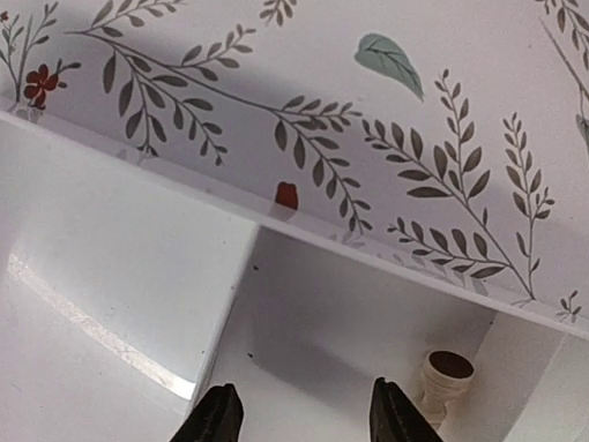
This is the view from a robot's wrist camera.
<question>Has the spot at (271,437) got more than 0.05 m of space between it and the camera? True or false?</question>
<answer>true</answer>
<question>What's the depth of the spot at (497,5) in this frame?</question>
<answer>0.098 m</answer>
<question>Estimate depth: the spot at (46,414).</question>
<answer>0.115 m</answer>
